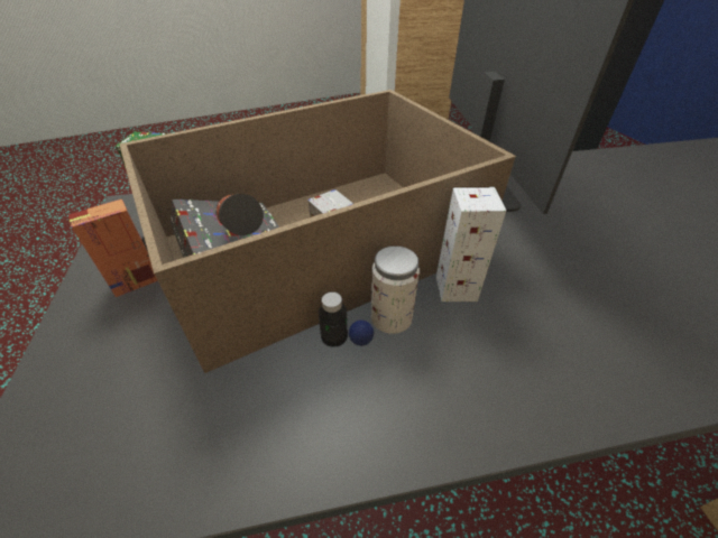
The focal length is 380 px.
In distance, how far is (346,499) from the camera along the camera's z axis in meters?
0.475

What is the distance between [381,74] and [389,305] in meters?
1.496

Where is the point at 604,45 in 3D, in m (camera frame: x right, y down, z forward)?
(0.335, -0.306, 0.522)

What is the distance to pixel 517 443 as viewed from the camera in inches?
20.70

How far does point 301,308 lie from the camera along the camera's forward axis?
0.628 meters

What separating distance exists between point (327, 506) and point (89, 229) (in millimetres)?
562

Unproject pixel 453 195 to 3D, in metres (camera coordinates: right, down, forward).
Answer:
(0.155, -0.120, 0.623)

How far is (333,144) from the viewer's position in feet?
3.038

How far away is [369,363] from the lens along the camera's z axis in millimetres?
618

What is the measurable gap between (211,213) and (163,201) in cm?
13.1

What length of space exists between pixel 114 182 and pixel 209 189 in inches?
81.15

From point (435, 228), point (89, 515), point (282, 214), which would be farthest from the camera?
point (282, 214)

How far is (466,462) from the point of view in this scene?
50.7 cm

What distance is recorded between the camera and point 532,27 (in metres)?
0.686

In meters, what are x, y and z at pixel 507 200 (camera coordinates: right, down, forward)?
(0.370, -0.172, 0.953)

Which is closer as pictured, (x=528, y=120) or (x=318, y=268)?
(x=318, y=268)

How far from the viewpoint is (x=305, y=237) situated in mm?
540

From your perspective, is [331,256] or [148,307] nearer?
[331,256]

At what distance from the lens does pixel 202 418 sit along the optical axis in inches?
21.68

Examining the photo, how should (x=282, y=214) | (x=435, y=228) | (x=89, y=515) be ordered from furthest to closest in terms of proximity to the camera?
1. (x=282, y=214)
2. (x=435, y=228)
3. (x=89, y=515)

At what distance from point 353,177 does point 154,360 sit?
643 mm

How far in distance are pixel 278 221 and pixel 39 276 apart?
1616 mm

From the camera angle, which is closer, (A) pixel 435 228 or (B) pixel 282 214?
(A) pixel 435 228
